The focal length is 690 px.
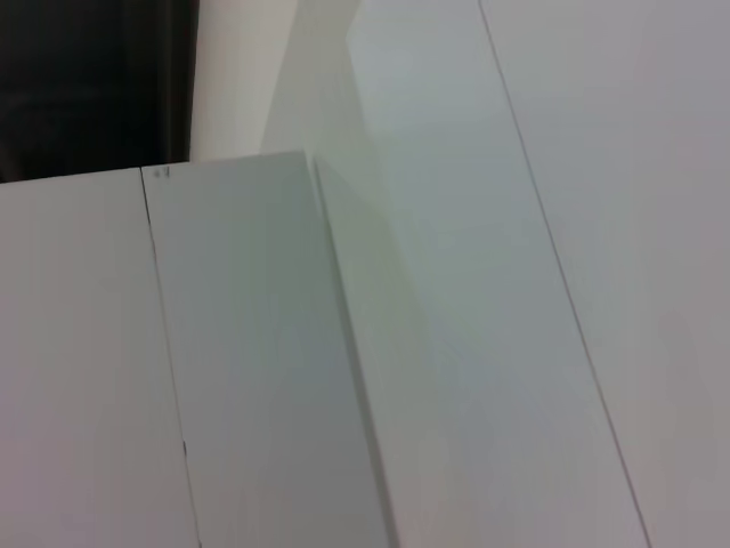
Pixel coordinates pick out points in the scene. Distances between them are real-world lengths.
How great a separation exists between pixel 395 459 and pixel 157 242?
69.3cm

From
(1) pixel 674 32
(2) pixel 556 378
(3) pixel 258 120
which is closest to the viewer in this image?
(1) pixel 674 32

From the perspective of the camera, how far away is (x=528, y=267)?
2.506ft

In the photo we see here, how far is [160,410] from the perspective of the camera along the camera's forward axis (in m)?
1.435

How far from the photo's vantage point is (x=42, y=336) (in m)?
1.439

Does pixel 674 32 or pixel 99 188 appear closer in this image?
pixel 674 32

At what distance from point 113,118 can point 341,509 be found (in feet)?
10.505

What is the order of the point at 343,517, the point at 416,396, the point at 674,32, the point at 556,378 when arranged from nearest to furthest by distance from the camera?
the point at 674,32
the point at 556,378
the point at 416,396
the point at 343,517

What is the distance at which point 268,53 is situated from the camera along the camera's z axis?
1847 millimetres

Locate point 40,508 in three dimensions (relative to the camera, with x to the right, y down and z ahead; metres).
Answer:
(-0.648, 0.452, 1.359)

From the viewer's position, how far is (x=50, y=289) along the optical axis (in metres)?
1.464

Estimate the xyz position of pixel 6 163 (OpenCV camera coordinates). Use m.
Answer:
(-2.112, -0.650, 4.019)

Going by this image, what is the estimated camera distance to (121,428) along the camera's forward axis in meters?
1.416

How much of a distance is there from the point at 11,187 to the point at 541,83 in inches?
48.85

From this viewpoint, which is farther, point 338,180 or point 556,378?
point 338,180

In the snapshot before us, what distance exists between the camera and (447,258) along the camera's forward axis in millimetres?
933

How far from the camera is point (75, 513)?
4.480ft

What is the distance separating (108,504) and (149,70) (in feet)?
9.709

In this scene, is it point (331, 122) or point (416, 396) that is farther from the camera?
point (331, 122)

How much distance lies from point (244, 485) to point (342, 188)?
0.642 meters

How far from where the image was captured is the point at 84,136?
398.7 cm

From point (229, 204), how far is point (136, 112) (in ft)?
8.795

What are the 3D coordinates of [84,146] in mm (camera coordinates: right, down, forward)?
(-1654, -746, 4003)
